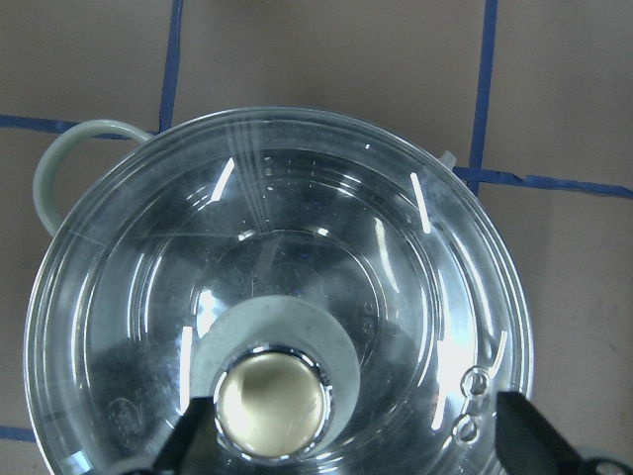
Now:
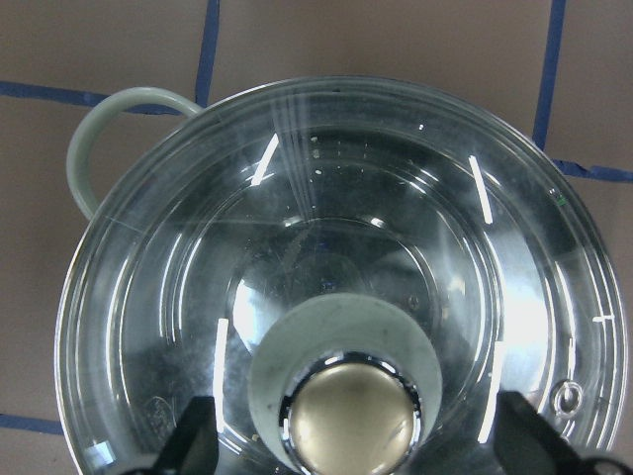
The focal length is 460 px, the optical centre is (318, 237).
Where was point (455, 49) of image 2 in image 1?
[397, 72]
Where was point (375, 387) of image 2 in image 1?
[291, 372]
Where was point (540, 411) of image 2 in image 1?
[462, 396]
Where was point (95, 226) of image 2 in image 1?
[58, 241]
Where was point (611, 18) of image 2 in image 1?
[539, 39]
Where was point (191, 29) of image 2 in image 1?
[154, 60]
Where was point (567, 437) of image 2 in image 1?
[485, 419]
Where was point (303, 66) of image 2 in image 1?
[258, 91]
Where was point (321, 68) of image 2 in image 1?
[275, 93]
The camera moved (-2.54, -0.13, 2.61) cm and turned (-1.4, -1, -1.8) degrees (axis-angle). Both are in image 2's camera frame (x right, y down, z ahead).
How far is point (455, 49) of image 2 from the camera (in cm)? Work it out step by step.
Match in image 1: (397, 72)
Lens distortion: small
Corrected for the turn = (397, 72) rotated by (1.4, 1, 1.8) degrees = (411, 61)
Shift in x = 411 − 455 = -44 px
Pixels from centre = 411 − 318 = 93 px
Depth = (focal length × move right − pixels from centre × move ahead) / shift = (460 × (-2.54) − 93 × 2.61) / (-44) = (-1168.4 − 242.73) / (-44) = -1411.13 / (-44) = 32.1 cm
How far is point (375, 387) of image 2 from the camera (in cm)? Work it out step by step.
Match in image 1: (291, 372)
Lens distortion: small
Corrected for the turn = (291, 372) rotated by (1.4, 1, 1.8) degrees = (295, 359)
Shift in x = 295 − 375 = -80 px
Pixels from centre = 295 − 318 = -23 px
Depth = (focal length × move right − pixels from centre × move ahead) / shift = (460 × (-2.54) − (-23) × 2.61) / (-80) = (-1168.4 − (-60.03)) / (-80) = -1108.37 / (-80) = 13.9 cm
